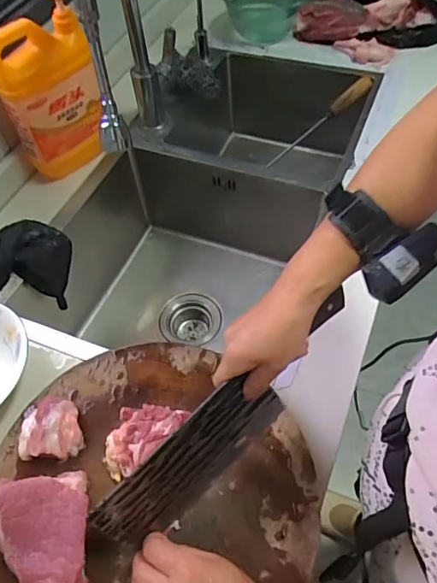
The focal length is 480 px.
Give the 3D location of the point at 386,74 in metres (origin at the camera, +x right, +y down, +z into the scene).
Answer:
(0.336, -0.432, 0.955)

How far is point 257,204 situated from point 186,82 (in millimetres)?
276

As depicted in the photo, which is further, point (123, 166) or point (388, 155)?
point (123, 166)

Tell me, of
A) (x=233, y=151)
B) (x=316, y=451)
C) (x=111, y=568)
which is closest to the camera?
(x=111, y=568)

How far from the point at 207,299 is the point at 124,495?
51.8cm

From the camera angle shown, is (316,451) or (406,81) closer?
(316,451)

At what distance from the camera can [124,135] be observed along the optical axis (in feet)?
1.976

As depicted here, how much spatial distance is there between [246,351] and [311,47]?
0.833 m

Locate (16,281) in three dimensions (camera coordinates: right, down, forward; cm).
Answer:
(-29.4, -1.4, 70.0)

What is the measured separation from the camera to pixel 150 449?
1.556ft

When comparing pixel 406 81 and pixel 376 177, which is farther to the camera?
pixel 406 81

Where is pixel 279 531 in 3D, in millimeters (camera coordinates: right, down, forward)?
(57, 226, 447)

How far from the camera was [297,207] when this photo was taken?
82.0 cm

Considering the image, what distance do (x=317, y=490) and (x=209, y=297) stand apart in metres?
0.479

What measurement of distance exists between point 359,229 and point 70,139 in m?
0.555

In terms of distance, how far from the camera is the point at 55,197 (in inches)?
31.52

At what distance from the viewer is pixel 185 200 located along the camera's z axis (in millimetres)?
944

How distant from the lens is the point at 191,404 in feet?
1.693

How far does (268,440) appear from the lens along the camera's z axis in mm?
492

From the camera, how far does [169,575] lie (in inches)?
14.98

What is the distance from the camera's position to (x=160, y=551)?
0.397 metres

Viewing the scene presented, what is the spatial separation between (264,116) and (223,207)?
303 millimetres

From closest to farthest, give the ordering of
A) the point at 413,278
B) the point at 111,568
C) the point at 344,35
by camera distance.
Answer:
the point at 413,278 → the point at 111,568 → the point at 344,35
